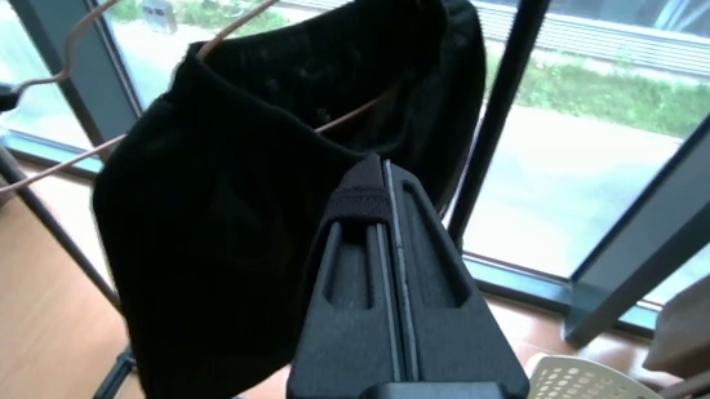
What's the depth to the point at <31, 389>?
roughly 104.2 centimetres

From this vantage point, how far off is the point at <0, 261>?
roughly 124.5 centimetres

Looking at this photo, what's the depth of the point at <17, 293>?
roughly 118.9 centimetres

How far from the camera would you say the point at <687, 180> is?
roughly 78.9 centimetres

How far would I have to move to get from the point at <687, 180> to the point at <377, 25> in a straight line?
roughly 76.6 centimetres

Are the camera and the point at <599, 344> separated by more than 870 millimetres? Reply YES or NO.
YES

